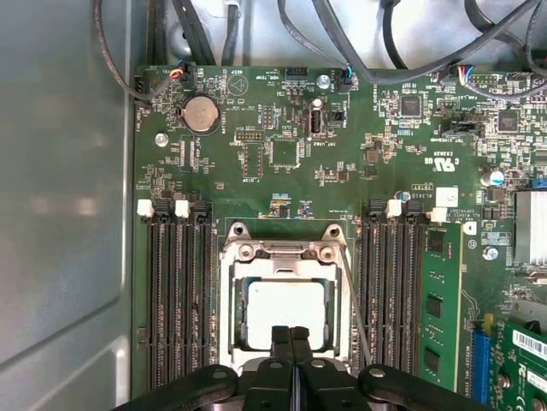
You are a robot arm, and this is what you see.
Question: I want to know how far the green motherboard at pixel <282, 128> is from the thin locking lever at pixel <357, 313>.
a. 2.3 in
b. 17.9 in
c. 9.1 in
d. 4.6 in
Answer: d

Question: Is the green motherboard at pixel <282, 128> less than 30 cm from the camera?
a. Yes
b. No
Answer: a

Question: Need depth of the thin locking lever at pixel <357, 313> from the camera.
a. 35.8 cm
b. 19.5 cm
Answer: b

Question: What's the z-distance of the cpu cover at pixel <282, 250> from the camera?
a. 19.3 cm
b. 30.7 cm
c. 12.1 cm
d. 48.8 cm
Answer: a

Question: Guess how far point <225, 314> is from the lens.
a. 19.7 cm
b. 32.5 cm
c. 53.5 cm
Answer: a

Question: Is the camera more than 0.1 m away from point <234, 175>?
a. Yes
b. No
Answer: a

